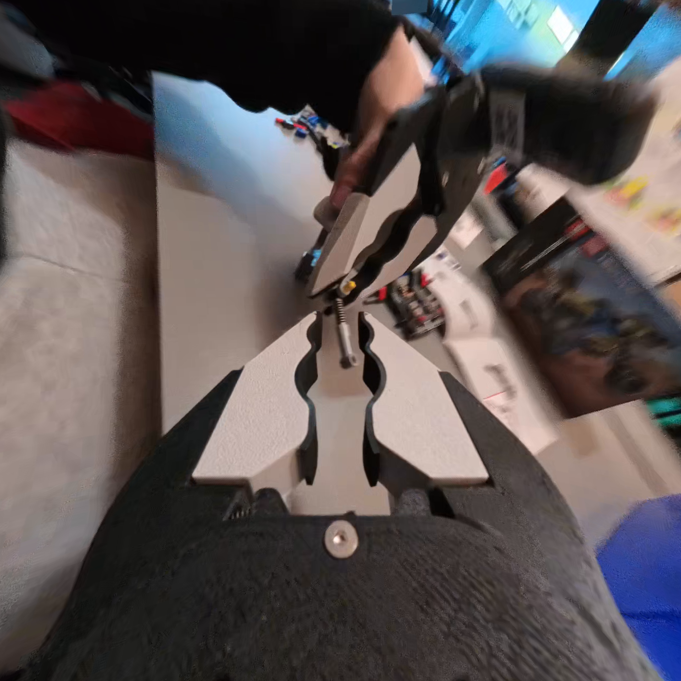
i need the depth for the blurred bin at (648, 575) 19.5cm.
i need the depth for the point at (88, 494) 17.0cm.
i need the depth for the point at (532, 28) 436.8cm.
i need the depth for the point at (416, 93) 18.7cm.
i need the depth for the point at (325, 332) 23.3cm.
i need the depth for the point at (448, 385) 8.9cm.
